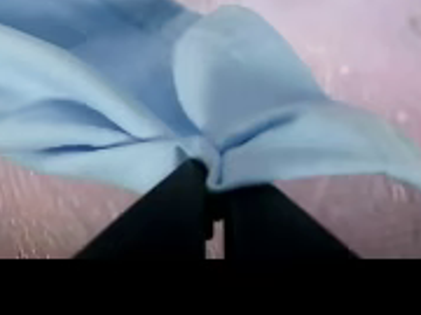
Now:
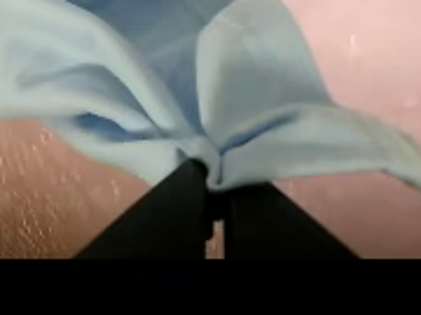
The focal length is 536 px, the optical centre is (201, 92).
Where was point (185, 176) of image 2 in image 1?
on the gripper
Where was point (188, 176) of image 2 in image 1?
on the gripper
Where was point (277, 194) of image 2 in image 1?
on the gripper
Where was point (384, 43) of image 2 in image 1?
[352, 76]
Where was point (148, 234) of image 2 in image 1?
on the gripper
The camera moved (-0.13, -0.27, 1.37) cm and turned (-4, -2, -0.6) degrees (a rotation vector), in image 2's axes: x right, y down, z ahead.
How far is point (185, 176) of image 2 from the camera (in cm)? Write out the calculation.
In image 1: it moves with the camera, so can't triangulate
Depth by eye ~ 14.2 cm
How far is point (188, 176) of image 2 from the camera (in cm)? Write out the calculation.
In image 1: it moves with the camera, so can't triangulate
Depth by eye ~ 14.2 cm
